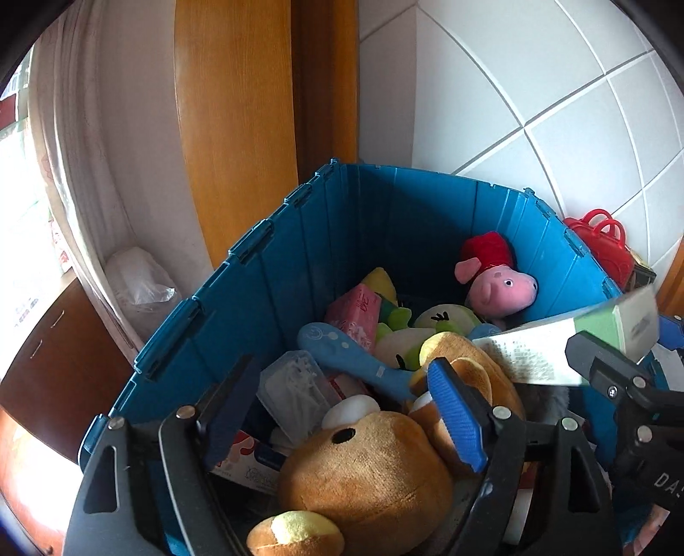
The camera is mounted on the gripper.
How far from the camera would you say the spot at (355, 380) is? 10.4in
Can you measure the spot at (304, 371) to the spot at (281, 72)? 19.9in
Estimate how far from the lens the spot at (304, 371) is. 9.2in
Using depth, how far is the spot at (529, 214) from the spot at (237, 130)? 23.3in
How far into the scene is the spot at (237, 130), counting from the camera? 17.6in
